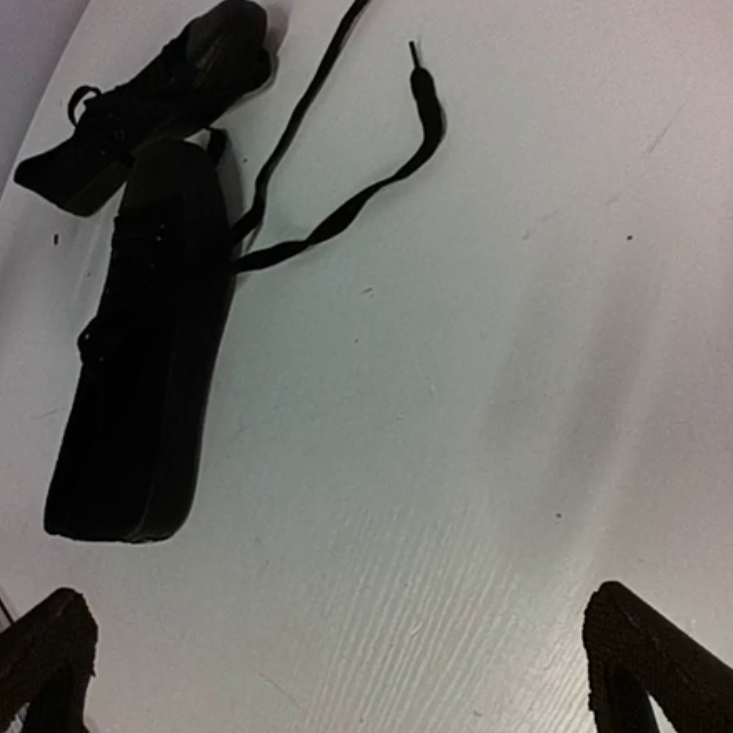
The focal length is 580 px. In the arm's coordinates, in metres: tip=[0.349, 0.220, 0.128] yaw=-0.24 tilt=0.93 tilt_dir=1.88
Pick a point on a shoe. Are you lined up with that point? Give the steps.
Shoe: at (215, 62)
Going straight down, the gripper lands at: (545, 552)
Error right in the picture: about -0.165 m
Error up in the picture: about 0.292 m
Picture right, in the arm's axes = (cos(yaw), sin(yaw)) = (cos(-0.24), sin(-0.24)) = (0.971, -0.238)
Picture up, in the arm's axes = (-sin(yaw), cos(yaw)) = (0.238, 0.971)
Move = error right * picture right + error up * picture up = -0.165 * (0.971, -0.238) + 0.292 * (0.238, 0.971) = (-0.091, 0.323) m
New position = tip + move = (0.349, 0.220) + (-0.091, 0.323) = (0.258, 0.543) m
Length of the move = sqrt((-0.091)^2 + 0.323^2) = 0.336 m
Lined up (within 0.02 m)? 0.336 >= 0.02, so no
